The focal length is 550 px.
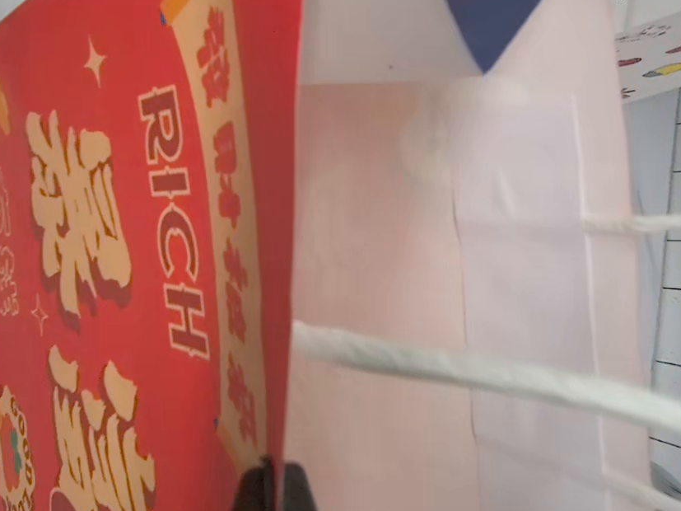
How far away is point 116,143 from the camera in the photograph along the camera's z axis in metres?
0.112

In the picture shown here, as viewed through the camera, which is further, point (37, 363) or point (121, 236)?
point (37, 363)

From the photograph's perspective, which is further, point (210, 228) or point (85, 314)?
point (85, 314)

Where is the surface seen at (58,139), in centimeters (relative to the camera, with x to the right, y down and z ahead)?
(-7.3, -2.8, 13.3)

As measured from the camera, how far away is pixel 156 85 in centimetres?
10.0

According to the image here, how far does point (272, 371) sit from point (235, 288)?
14 millimetres

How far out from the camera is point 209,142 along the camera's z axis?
91 mm

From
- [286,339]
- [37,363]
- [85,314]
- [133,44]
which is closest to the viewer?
[286,339]

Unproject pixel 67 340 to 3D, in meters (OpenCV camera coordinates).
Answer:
(-0.073, 0.021, 0.142)

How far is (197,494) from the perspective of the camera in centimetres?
10.5

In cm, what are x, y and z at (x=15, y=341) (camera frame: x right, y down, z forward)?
(-10.6, 2.6, 17.1)

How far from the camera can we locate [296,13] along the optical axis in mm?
75

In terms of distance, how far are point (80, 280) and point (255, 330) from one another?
0.229 ft

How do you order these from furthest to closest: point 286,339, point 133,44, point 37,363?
point 37,363 → point 133,44 → point 286,339

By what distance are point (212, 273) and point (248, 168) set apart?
0.021m

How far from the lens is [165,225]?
0.340 feet

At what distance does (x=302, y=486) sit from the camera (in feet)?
0.297

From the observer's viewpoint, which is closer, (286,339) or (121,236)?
(286,339)

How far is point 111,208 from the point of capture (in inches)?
4.60

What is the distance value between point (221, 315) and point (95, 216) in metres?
0.050

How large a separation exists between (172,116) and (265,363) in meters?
0.045

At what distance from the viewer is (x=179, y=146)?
0.097 meters
